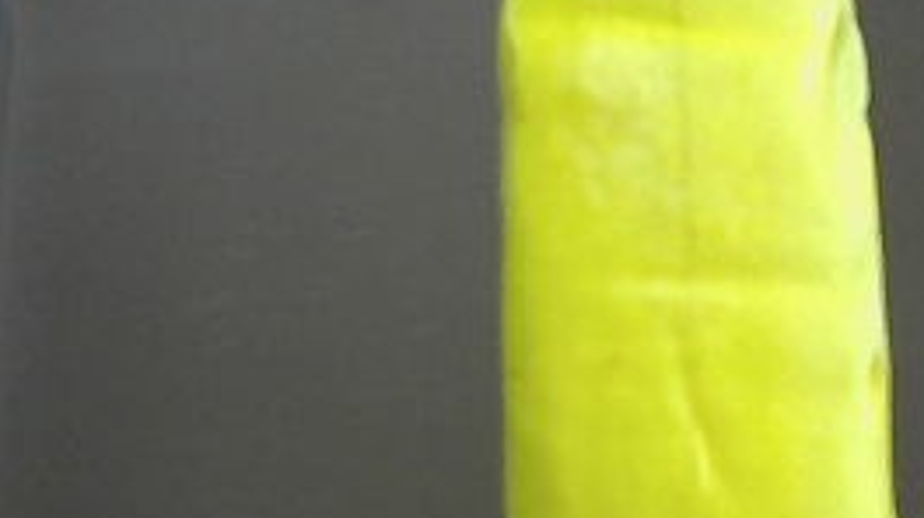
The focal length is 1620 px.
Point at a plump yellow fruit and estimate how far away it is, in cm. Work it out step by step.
Position in the image: (691, 243)
Opposite edges: (505, 242), (875, 226)
Span in pixels = sqrt((875 - 505)^2 + (242 - 226)^2) = 370 px
Actual span: about 2.9 cm
Distance from the camera = focal length * actual span / span in pixels = 1620 * 2.9 / 370 = 12.7 cm
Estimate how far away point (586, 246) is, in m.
0.12
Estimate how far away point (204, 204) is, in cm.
56.5
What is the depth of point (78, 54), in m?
0.61
